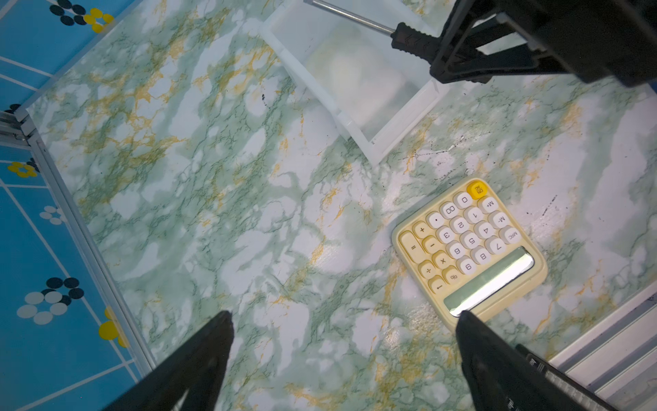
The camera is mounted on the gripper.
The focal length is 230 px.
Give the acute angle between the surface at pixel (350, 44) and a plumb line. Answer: about 90 deg
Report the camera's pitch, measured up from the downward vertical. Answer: about 10 deg
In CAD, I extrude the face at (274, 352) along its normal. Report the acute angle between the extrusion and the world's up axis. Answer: about 0 deg
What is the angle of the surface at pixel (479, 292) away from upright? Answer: about 90 deg
